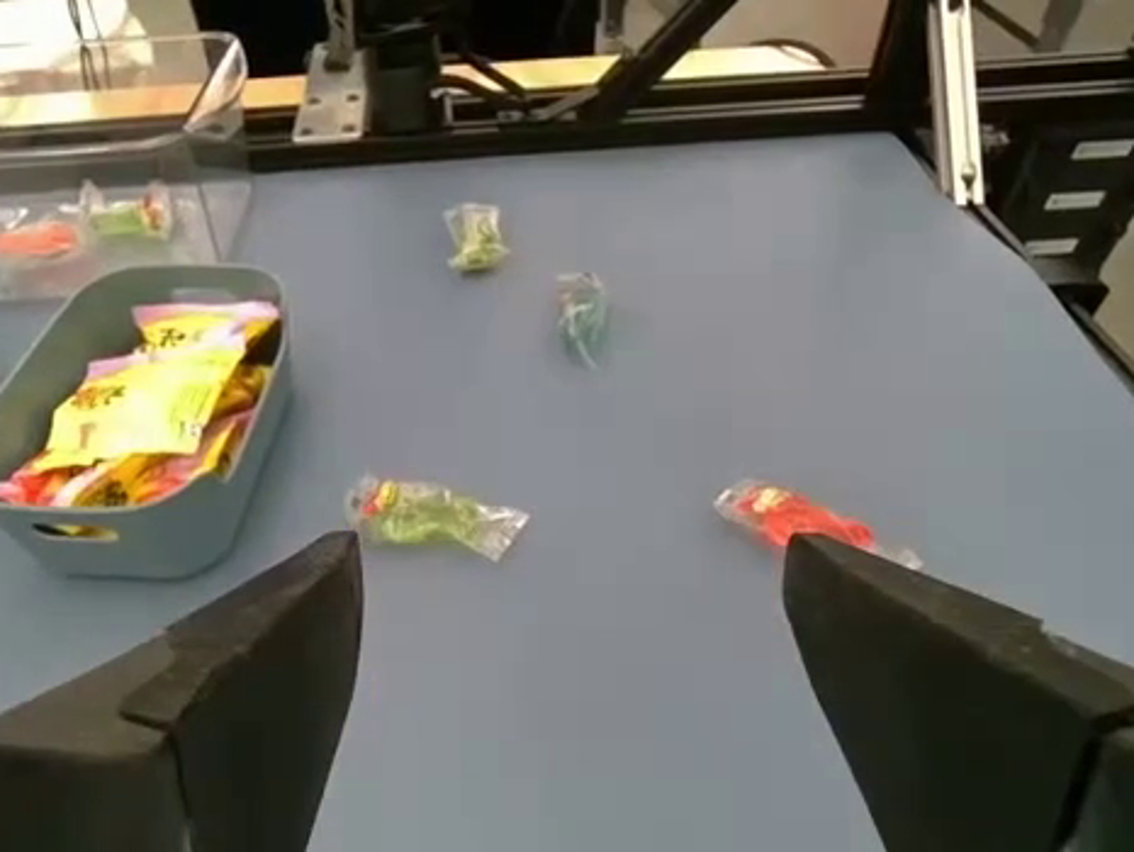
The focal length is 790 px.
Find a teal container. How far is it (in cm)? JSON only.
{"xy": [161, 539], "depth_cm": 30.4}
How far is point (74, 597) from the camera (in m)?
0.33
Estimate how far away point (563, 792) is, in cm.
26.4
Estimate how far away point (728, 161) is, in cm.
56.6
